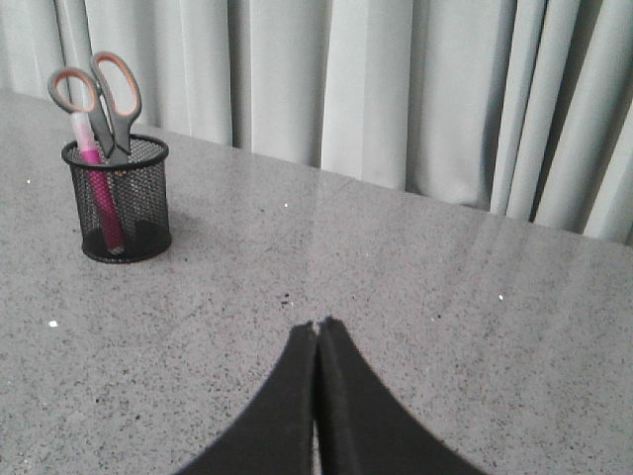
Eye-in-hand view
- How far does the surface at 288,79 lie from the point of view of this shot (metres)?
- About 0.688 metres.
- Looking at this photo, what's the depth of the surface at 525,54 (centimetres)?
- 55.6 centimetres, roughly.
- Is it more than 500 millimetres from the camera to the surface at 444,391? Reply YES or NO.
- NO.
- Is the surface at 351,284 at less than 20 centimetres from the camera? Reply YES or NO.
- NO.
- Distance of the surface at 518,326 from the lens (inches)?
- It's roughly 16.6 inches from the lens.
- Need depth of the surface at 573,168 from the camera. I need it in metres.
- Looks like 0.587 metres.
